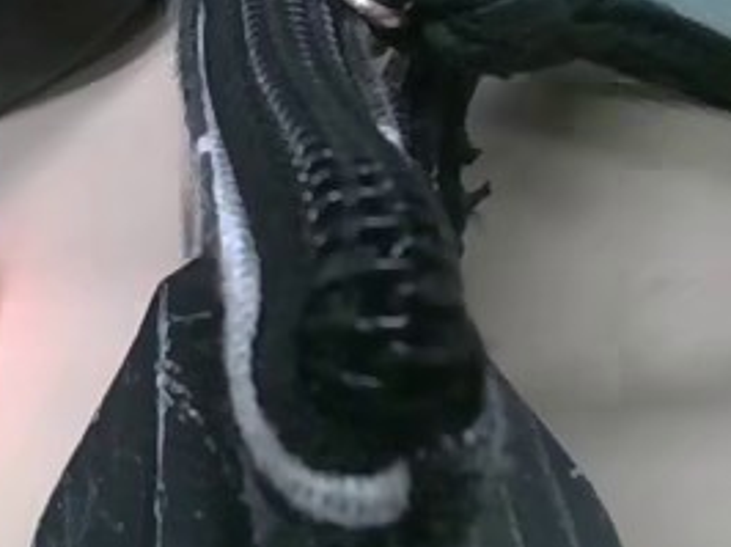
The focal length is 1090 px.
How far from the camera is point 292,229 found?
58mm

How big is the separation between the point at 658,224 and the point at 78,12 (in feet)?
0.941

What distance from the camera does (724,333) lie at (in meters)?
0.166

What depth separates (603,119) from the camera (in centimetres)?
21.2

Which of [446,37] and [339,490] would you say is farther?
[446,37]

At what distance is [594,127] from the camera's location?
0.698 ft

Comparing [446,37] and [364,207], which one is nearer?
[364,207]

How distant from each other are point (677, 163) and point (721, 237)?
0.021 metres

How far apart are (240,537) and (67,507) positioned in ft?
0.037

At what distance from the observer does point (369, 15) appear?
82 mm

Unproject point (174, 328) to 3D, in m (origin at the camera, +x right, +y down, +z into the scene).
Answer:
(-0.014, 0.004, 0.077)

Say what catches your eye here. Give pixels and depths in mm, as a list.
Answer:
- pouch (361,177): 59 mm

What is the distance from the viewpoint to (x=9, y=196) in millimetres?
426

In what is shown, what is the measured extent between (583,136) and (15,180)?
286mm

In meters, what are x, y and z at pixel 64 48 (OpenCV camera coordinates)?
(-0.121, -0.091, 0.428)

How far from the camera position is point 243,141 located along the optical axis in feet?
0.209

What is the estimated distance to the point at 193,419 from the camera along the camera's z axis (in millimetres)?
70
